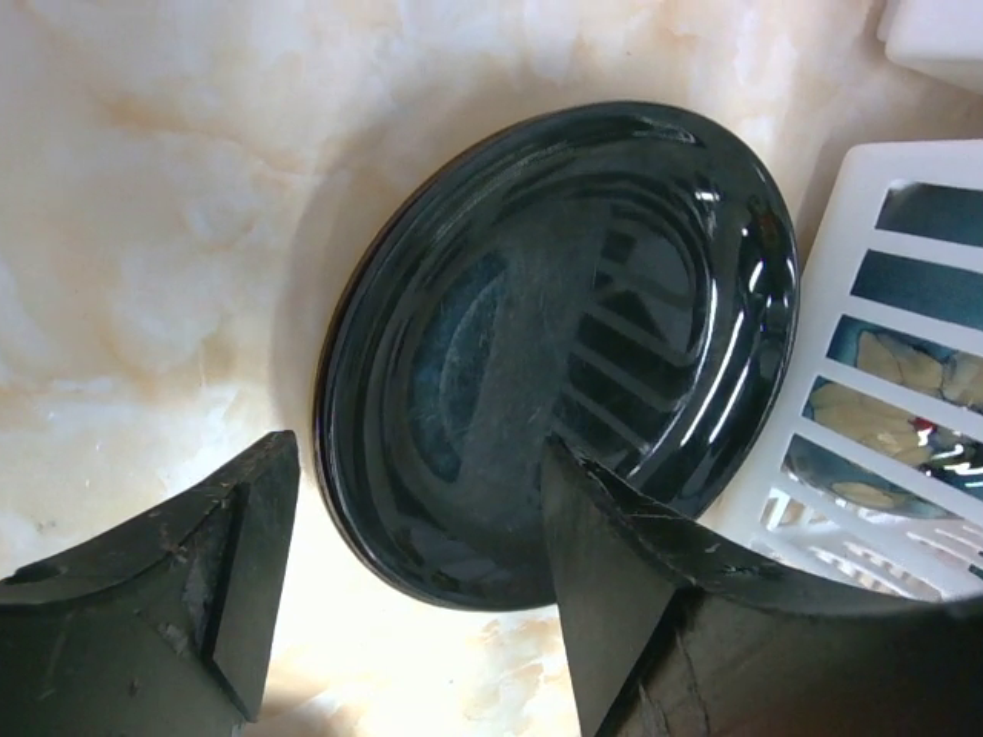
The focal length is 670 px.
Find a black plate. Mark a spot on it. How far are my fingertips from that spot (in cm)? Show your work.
Where the fingertips would meet: at (415, 455), depth: about 14.9 cm
Black plate: at (569, 300), depth: about 18.6 cm
Forward = object depth - fingertip depth = 18.6 - 14.9 = 3.7 cm
Right of the fingertips: about 4.3 cm
Down from the fingertips: about -3.8 cm
Total distance = sqrt(forward^2 + right^2 + down^2) = sqrt(3.7^2 + 4.3^2 + (-3.8)^2) = 6.8 cm
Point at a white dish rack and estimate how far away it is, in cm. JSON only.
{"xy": [922, 559], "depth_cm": 19.3}
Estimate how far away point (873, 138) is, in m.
0.228
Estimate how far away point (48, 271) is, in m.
0.142
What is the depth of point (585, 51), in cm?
17.4
